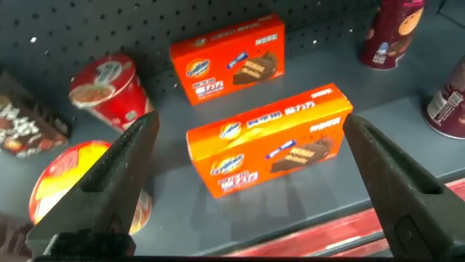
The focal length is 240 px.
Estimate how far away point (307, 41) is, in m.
0.439
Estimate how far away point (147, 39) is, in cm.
36.5
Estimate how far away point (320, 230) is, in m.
0.282
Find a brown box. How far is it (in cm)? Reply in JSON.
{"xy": [34, 131], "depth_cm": 38.3}
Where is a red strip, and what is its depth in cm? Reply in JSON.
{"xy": [309, 241], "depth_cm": 28.4}
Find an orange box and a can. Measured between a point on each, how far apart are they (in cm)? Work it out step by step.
Orange box: pixel (283, 137), depth: about 25.4 cm
Can: pixel (107, 93), depth: about 31.6 cm
Gap across the image: about 22.8 cm
Depth gap = 31.6 - 25.4 = 6.2 cm
Distance = sqrt(gap across the image^2 + depth gap^2) = sqrt(22.8^2 + 6.2^2) = 23.6 cm
